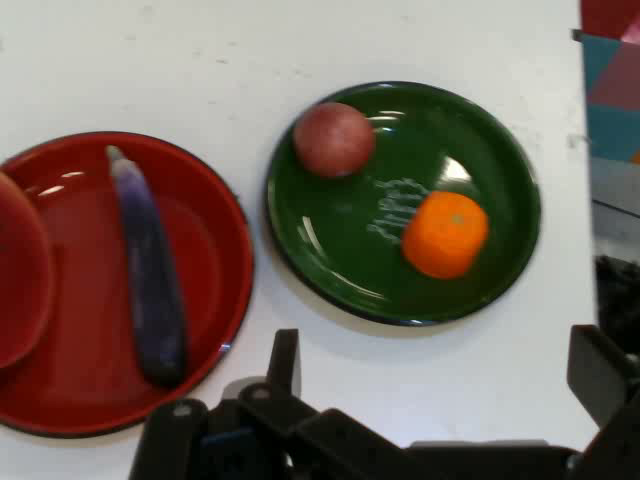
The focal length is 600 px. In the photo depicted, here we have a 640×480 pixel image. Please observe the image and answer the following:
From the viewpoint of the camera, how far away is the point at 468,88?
567 mm

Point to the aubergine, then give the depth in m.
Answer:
(151, 271), 0.447 m

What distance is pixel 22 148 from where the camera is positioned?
1.746ft

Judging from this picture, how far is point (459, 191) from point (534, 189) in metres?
0.06

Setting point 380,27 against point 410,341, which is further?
point 380,27

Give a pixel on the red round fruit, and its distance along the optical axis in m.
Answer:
[335, 138], 0.478 m

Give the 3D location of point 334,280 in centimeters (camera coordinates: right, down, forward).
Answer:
(1.1, 3.2, 47.2)

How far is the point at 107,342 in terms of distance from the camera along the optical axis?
46.0 cm

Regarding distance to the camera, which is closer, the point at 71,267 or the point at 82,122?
the point at 71,267

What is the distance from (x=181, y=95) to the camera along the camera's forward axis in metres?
0.56

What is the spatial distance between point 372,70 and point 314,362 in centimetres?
28.4

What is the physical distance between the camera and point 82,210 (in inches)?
19.94

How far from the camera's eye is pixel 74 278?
1.582 feet

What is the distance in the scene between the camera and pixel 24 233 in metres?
0.45

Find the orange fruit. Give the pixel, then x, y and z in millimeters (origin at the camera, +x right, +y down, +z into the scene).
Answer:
(445, 235), at (93, -3, 451)

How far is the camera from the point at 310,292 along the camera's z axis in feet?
1.58

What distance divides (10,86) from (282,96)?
0.25 m

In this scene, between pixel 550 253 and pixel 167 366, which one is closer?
pixel 167 366

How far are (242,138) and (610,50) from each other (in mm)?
691

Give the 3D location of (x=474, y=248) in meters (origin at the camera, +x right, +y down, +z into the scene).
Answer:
(0.116, 0.007, 0.457)
